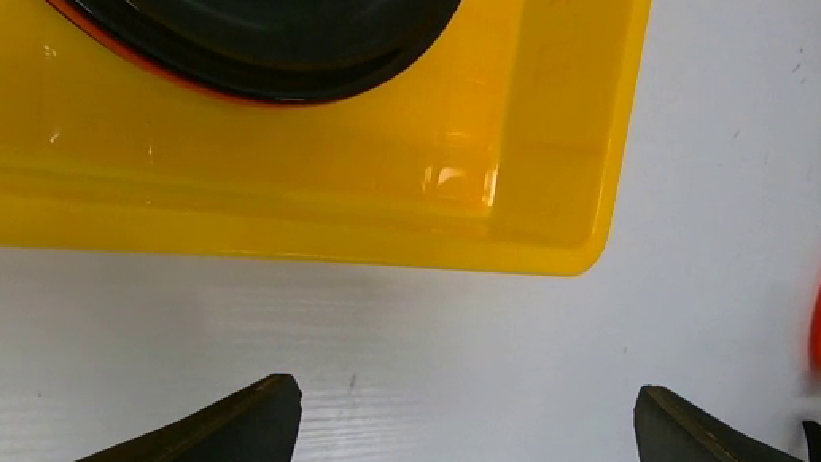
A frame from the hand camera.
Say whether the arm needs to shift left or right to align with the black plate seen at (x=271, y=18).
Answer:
Left.
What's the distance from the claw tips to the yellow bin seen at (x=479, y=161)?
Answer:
About 15.5 cm.
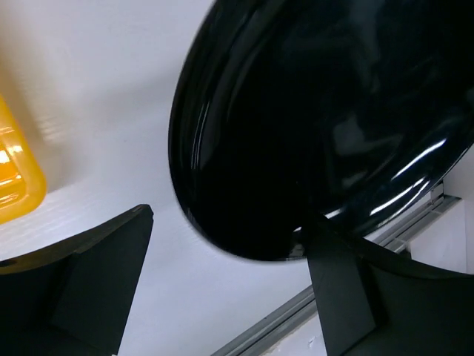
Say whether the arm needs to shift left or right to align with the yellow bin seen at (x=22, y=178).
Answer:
Left.
